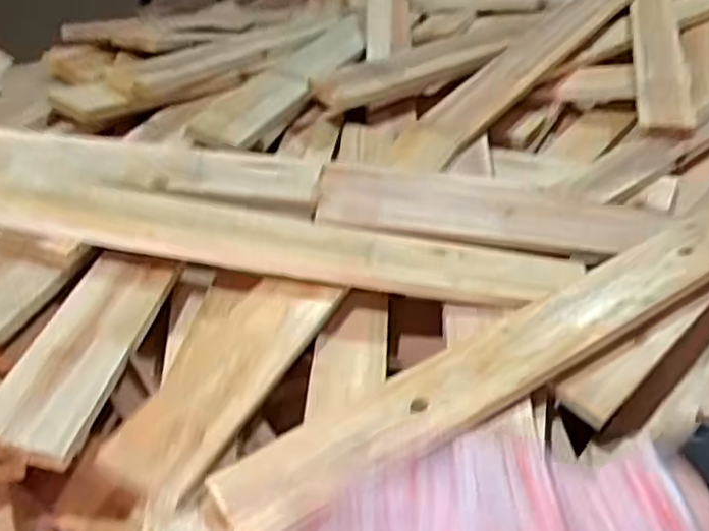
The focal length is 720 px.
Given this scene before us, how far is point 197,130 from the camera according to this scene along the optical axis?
2.419 ft

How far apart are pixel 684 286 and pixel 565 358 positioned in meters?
0.131

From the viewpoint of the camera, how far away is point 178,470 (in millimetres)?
456

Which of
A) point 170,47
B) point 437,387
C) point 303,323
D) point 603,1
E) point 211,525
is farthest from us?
point 603,1

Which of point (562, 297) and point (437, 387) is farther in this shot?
point (562, 297)

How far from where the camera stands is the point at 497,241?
630 mm

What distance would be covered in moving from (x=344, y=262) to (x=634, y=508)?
0.327 meters

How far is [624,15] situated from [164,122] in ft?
2.235

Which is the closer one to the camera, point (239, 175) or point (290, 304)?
point (290, 304)

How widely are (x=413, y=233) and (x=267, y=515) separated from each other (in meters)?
0.274

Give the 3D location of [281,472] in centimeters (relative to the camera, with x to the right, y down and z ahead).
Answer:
(-4.6, 13.1, 45.7)

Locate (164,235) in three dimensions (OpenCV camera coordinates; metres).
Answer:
(-0.147, -0.023, 0.564)

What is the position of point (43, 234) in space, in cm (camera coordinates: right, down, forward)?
(-23.3, -2.3, 54.9)

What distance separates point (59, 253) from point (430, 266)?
0.288 metres

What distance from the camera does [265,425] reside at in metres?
0.538

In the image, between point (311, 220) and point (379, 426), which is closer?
point (379, 426)

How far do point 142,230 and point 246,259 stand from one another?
0.082 meters

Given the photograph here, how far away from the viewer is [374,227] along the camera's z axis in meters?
0.615

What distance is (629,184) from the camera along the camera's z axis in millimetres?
744

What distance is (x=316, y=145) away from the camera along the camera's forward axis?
801 millimetres

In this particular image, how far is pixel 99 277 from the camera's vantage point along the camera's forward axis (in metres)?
0.558

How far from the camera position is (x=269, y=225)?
59.7 cm

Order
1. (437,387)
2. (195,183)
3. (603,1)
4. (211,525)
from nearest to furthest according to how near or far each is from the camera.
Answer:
(211,525), (437,387), (195,183), (603,1)
